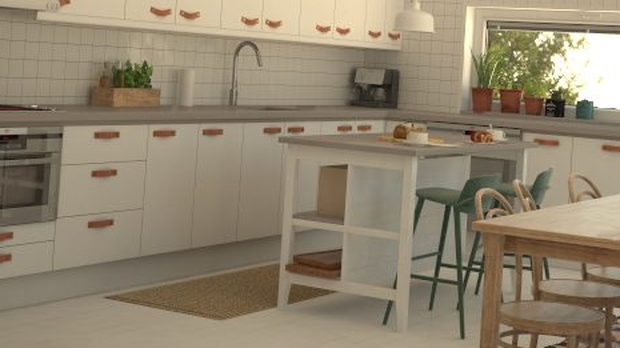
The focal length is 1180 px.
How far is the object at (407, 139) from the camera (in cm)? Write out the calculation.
Edge pixels: (378, 137), (443, 139)
True size ≈ 33.5 cm
Size in the image = √((443 - 378)² + (139 - 137)²) = 65 px
Depth = focal length · true size / size in the image = 1180 · 33.5 / 65 = 608.2 cm
